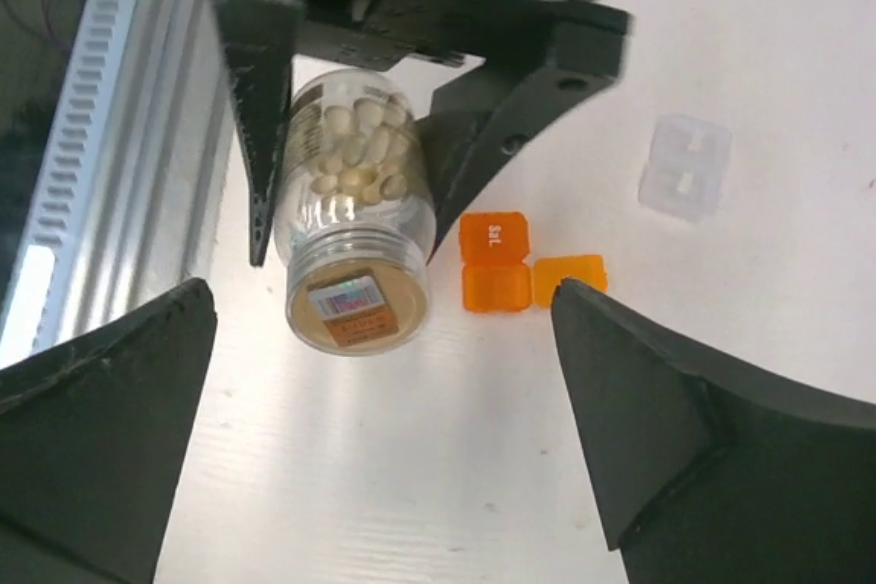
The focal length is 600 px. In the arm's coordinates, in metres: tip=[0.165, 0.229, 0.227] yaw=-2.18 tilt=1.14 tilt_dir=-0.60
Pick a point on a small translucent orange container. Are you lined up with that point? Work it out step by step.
Small translucent orange container: at (491, 287)
Where the gripper would land if lowered straight down: (385, 294)
Gap right in the image: about 0.053 m
Gap up in the image: about 0.029 m
Image right, in the arm's axes = (cos(yaw), sin(yaw)) = (cos(-2.18), sin(-2.18)) = (-0.572, -0.820)
Image up, in the arm's axes = (-sin(yaw), cos(yaw)) = (0.820, -0.572)
Move = gap right * image right + gap up * image up = 0.053 * (-0.572, -0.820) + 0.029 * (0.820, -0.572) = (-0.007, -0.060) m
New position = tip + move = (0.165, 0.229) + (-0.007, -0.060) = (0.158, 0.169) m
Distance to move = sqrt((-0.007)^2 + (-0.060)^2) = 0.060 m
Lined up (within 0.02 m)? 0.060 >= 0.02, so no
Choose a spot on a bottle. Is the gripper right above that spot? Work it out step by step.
Bottle: at (355, 218)
Where the gripper would land if lowered straight down: (385, 294)
Gap right in the image: about -0.009 m
Gap up in the image: about 0.022 m
Image right, in the arm's axes = (cos(yaw), sin(yaw)) = (cos(-2.18), sin(-2.18)) = (-0.572, -0.820)
Image up, in the arm's axes = (-sin(yaw), cos(yaw)) = (0.820, -0.572)
Move = gap right * image right + gap up * image up = -0.009 * (-0.572, -0.820) + 0.022 * (0.820, -0.572) = (0.023, -0.005) m
New position = tip + move = (0.165, 0.229) + (0.023, -0.005) = (0.188, 0.224) m
Distance to move = sqrt(0.023^2 + (-0.005)^2) = 0.024 m
Lined up (within 0.02 m)? 0.024 >= 0.02, so no
